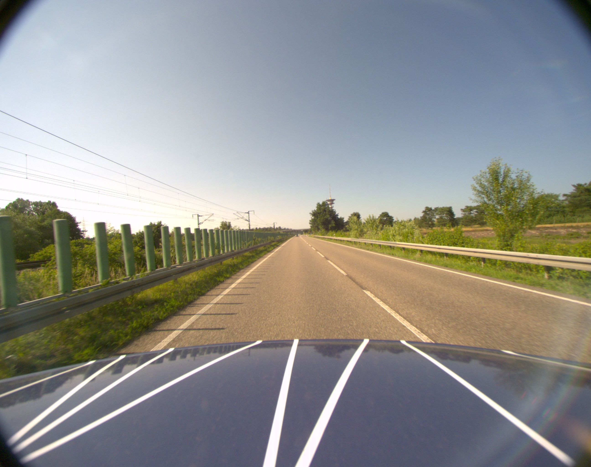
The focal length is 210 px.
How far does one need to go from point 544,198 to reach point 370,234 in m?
18.0

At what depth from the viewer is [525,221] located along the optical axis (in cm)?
841

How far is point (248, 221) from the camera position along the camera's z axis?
5365cm

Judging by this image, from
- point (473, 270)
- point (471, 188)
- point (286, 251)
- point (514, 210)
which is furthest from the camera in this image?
point (286, 251)

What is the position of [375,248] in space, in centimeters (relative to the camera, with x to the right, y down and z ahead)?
(741, 117, 1958)

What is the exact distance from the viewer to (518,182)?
28.9 ft

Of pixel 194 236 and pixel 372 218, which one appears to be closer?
pixel 194 236

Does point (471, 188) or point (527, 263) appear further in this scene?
point (471, 188)

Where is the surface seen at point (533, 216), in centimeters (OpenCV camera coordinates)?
(935, -77, 820)

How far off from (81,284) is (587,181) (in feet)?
430

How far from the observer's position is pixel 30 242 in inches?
2584

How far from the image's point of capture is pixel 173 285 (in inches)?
249

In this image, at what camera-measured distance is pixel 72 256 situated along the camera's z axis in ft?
21.7

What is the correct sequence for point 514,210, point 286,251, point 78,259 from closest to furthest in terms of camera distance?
point 78,259 → point 514,210 → point 286,251

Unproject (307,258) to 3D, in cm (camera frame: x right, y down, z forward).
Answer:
(72, 147, 1384)

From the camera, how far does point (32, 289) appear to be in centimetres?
556

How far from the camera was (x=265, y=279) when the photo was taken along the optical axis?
25.5 feet

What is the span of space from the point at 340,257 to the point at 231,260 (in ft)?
22.2

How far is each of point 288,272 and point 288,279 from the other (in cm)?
156

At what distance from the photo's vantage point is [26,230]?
210 feet

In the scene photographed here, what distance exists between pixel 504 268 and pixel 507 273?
6.49 feet

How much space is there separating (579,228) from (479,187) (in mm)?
70836

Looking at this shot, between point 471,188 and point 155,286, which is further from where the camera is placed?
point 471,188
